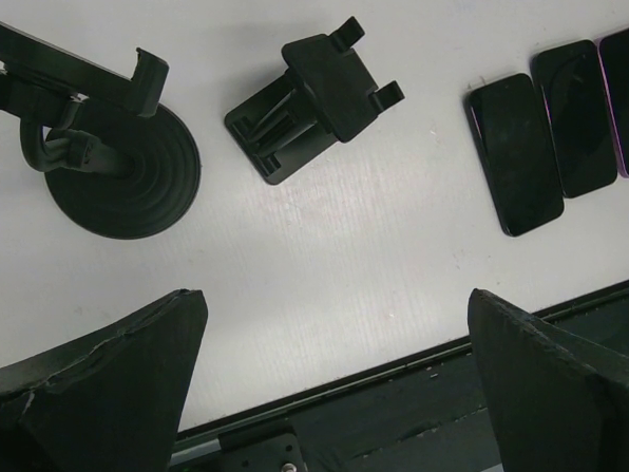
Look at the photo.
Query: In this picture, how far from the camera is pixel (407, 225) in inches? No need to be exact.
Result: 17 inches
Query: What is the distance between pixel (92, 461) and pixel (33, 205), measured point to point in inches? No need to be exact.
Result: 13 inches
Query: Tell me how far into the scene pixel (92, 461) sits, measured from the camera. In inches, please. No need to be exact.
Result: 3 inches
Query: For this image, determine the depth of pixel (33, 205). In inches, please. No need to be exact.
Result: 14 inches
